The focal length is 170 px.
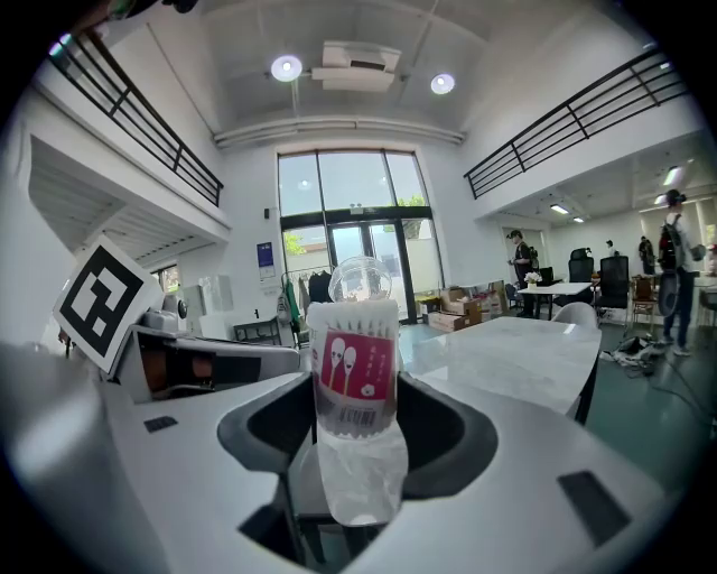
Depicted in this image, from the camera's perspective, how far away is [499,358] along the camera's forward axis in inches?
18.99

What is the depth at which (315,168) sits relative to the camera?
3.240 metres

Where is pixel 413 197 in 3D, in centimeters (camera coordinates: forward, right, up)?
(371.0, 137.6, 228.8)

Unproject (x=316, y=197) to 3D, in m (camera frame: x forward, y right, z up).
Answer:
(3.249, -0.864, 1.976)

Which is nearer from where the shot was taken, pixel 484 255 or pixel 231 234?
pixel 231 234

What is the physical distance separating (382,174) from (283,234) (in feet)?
8.776

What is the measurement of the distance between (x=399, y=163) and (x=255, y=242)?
3.897 m

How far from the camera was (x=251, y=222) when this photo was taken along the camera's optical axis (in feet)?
9.176

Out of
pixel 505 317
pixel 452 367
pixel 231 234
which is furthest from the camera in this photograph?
pixel 231 234

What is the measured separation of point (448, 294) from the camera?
3.114 m

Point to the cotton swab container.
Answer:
(359, 376)

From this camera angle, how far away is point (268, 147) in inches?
110.54

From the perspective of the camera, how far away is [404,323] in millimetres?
3626

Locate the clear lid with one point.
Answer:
(361,281)

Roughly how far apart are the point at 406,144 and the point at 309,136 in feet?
7.734

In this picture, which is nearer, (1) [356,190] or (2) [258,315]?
(2) [258,315]

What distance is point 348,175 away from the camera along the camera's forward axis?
11.095ft

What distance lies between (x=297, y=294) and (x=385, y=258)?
6.394 ft

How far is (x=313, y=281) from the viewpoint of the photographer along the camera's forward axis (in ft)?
9.503
